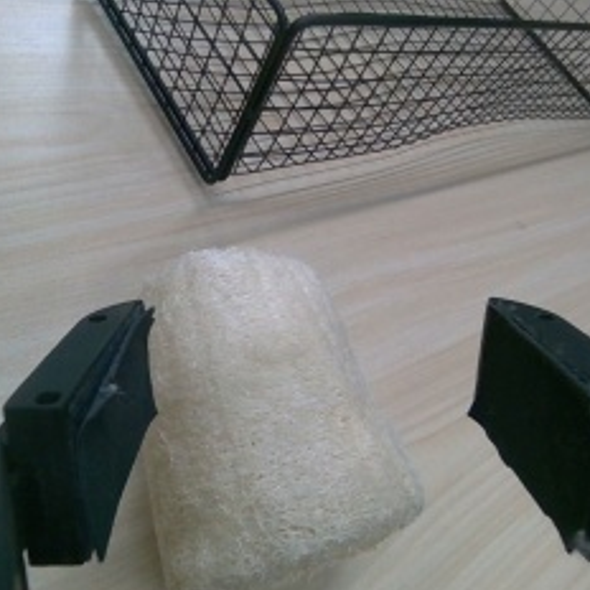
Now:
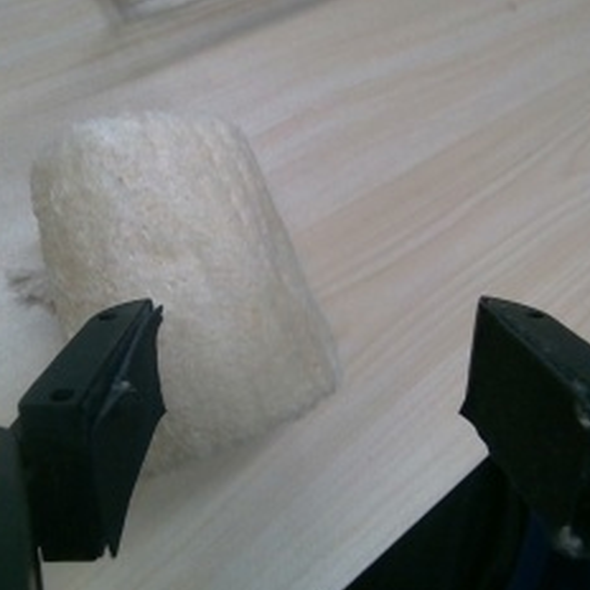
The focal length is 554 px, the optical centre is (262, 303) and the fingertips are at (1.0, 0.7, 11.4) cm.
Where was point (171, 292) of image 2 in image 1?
[269, 395]
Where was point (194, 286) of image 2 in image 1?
[289, 390]
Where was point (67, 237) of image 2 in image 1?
[173, 342]
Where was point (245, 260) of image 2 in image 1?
[335, 373]
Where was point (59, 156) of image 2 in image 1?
[174, 276]
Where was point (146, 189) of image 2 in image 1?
[249, 305]
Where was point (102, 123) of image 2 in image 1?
[215, 252]
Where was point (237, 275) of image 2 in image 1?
[329, 385]
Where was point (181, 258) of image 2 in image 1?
[278, 365]
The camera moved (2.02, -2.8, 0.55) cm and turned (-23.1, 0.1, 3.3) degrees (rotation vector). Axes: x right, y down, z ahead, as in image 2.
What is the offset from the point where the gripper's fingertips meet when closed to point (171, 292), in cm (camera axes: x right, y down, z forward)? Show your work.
Same point in image 1: (269, 395)
Lens distortion: small
With the camera's turn undone = (269, 395) rotated by (23.1, -0.1, -3.3) degrees = (267, 168)
Disparity in y = 168 - 292 = -124 px
Pixels from centre = 168 - 303 = -135 px
Depth = (focal length * move down - pixels from centre * move ahead) / disparity = (554 * (-2.8) - (-135) * 0.55) / (-124) = (-1551.2 - (-74.25)) / (-124) = -1476.95 / (-124) = 11.9 cm
Right of the camera = (x - centre x) * depth / focal length = (171 - 262) * 11.9 / 554 = -2.0 cm
Down from the camera = (y - centre y) * depth / focal length = (292 - 303) * 11.9 / 554 = -0.2 cm
Offset = (right, down, depth) - fingertips = (-2.0, -0.2, 11.9) - (1.0, 0.7, 11.4) = (-3.0, -0.9, 0.5) cm
Is that point where the fingertips would close? maybe
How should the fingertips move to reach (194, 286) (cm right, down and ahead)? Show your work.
Same point in image 1: (289, 390)
Lens distortion: small
With the camera's turn undone = (289, 390) rotated by (23.1, -0.1, -3.3) degrees = (287, 161)
Disparity in y = 161 - 286 = -125 px
Pixels from centre = 161 - 303 = -142 px
Depth = (focal length * move down - pixels from centre * move ahead) / disparity = (554 * (-2.8) - (-142) * 0.55) / (-125) = (-1551.2 - (-78.1)) / (-125) = -1473.1 / (-125) = 11.8 cm
Right of the camera = (x - centre x) * depth / focal length = (194 - 262) * 11.8 / 554 = -1.4 cm
Down from the camera = (y - centre y) * depth / focal length = (286 - 303) * 11.8 / 554 = -0.4 cm
Offset = (right, down, depth) - fingertips = (-1.4, -0.4, 11.8) - (1.0, 0.7, 11.4) = (-2.4, -1.1, 0.4) cm
Is that point where the fingertips would close? maybe
